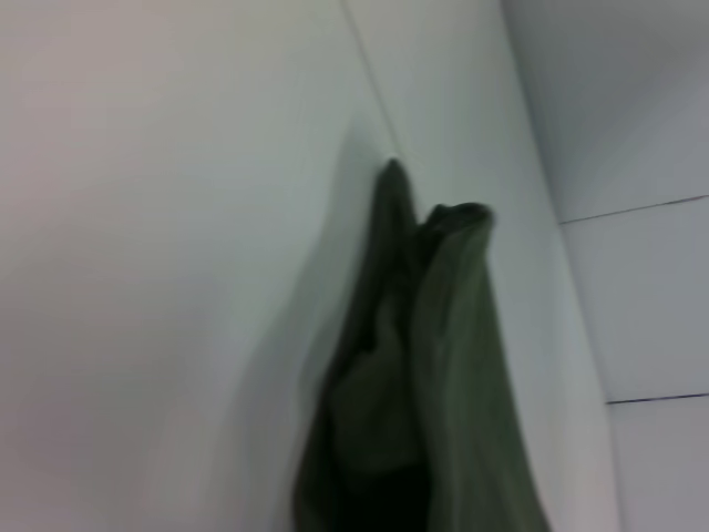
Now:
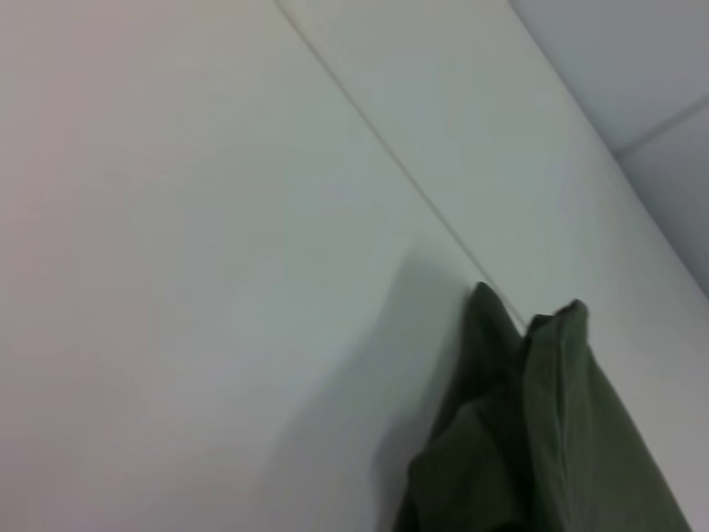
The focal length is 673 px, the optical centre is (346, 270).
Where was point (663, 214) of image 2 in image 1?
[523, 45]
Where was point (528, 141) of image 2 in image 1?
out of view
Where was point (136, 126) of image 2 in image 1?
out of view
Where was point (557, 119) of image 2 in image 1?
out of view
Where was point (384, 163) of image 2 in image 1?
out of view
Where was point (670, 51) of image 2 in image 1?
out of view
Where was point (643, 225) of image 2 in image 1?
[502, 45]
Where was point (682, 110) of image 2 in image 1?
out of view
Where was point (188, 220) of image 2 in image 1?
out of view
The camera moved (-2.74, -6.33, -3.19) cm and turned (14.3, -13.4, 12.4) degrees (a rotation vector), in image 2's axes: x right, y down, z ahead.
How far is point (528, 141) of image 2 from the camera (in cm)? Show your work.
Match in image 1: out of view, so can't triangulate
Depth ≈ 55.9 cm
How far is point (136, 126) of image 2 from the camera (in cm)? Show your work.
Match in image 1: out of view, so can't triangulate
Depth ≈ 19.9 cm
